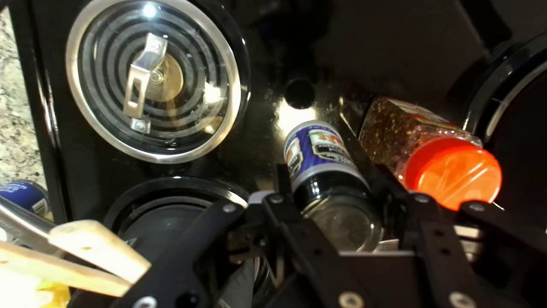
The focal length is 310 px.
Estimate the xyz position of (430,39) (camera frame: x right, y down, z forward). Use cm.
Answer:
(15.6, -11.6, 31.5)

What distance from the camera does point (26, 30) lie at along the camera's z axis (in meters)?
0.313

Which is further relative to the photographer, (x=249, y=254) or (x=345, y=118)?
(x=345, y=118)

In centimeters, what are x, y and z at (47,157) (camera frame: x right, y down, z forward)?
(-26.4, 0.4, 36.4)

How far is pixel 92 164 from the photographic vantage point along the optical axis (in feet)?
1.227

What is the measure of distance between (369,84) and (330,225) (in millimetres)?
226

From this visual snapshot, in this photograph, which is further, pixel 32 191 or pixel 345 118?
pixel 32 191

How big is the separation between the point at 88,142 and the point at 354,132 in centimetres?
30.6

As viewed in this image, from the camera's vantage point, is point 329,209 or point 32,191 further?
point 32,191

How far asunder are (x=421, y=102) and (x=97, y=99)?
0.345 metres

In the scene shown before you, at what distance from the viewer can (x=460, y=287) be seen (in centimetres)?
7.3

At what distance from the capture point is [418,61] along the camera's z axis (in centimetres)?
32.3

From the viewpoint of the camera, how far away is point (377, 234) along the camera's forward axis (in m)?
0.149

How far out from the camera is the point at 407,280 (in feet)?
0.284

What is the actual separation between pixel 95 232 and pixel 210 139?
182 mm

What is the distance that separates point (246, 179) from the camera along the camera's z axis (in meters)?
0.381

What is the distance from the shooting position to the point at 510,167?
1.176 feet

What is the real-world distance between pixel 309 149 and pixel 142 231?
0.809 feet

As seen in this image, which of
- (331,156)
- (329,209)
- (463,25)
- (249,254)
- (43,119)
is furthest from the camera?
(43,119)

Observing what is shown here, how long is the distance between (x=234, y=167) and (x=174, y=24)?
166mm

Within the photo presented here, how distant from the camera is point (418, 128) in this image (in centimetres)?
23.0

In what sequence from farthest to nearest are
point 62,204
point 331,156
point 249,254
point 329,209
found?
point 62,204, point 331,156, point 329,209, point 249,254

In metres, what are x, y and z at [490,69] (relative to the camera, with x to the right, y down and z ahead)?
(0.222, -0.088, 0.324)
